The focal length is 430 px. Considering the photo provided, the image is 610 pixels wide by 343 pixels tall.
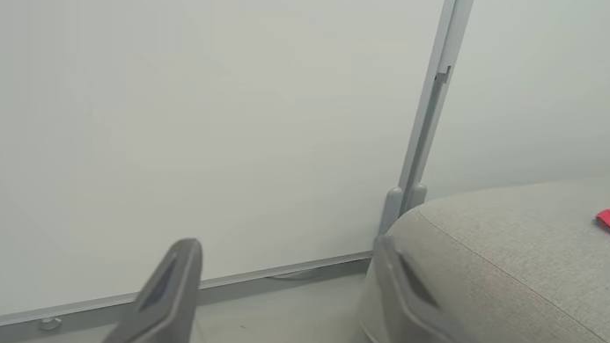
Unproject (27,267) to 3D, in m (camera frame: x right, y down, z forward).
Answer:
(-0.438, 0.151, 0.649)

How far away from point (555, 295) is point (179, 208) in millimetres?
569

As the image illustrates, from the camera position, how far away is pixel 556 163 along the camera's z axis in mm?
1226

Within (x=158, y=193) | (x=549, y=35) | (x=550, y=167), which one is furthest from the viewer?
(x=550, y=167)

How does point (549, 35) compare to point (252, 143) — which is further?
point (549, 35)

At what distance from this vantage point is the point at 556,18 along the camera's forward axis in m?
0.98

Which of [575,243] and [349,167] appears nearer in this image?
[575,243]

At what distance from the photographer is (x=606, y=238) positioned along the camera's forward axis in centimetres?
53.1

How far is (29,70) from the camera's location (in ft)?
1.83

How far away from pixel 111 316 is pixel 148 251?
0.20 metres

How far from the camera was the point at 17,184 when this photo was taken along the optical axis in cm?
59.9

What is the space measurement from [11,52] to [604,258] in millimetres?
762

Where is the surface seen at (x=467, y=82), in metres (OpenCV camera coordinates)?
(0.347, -0.189, 0.945)

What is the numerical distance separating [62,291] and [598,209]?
2.777 ft

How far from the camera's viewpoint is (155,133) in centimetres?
67.0

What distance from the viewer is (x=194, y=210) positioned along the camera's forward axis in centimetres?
75.1

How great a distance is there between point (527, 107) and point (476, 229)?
2.079ft

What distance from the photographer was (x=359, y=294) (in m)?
0.98

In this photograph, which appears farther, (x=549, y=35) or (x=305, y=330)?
(x=549, y=35)

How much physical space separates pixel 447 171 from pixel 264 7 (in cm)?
58.8

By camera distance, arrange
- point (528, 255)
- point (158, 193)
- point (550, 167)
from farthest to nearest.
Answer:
point (550, 167) > point (158, 193) > point (528, 255)

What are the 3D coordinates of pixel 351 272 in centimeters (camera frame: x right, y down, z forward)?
(11.7, 25.1, 105.5)

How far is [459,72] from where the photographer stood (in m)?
0.92
